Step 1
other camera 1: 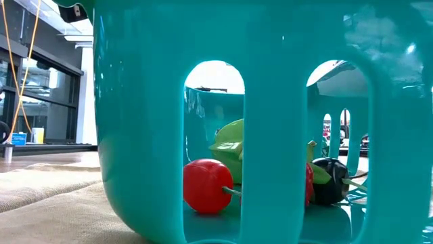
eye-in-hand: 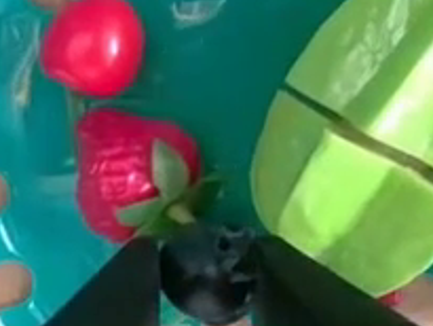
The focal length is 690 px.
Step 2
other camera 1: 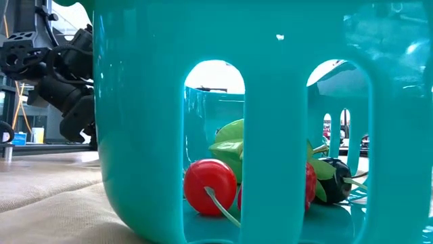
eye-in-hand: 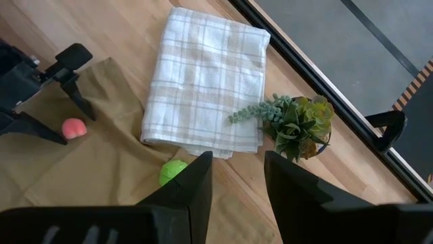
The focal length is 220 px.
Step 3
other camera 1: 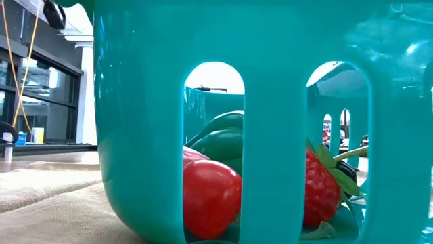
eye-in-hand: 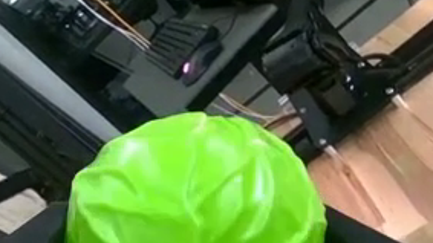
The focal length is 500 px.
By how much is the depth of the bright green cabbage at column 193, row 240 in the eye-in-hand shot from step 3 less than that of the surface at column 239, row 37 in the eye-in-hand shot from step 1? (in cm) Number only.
10
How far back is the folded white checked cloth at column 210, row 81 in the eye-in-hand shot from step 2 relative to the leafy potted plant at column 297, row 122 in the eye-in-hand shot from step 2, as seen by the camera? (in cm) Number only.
6
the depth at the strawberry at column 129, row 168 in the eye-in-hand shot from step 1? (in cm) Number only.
16
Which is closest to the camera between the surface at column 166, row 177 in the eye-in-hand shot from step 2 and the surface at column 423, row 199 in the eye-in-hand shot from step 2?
surface at column 166, row 177 in the eye-in-hand shot from step 2
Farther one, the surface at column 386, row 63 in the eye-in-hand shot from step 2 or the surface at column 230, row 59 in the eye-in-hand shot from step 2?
surface at column 386, row 63 in the eye-in-hand shot from step 2
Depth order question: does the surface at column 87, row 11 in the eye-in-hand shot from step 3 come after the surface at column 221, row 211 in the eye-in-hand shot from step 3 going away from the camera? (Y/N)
Y
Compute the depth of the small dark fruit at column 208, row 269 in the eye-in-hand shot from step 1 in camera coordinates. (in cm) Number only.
10
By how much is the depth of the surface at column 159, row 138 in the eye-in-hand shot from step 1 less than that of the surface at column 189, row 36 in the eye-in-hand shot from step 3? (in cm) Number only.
117
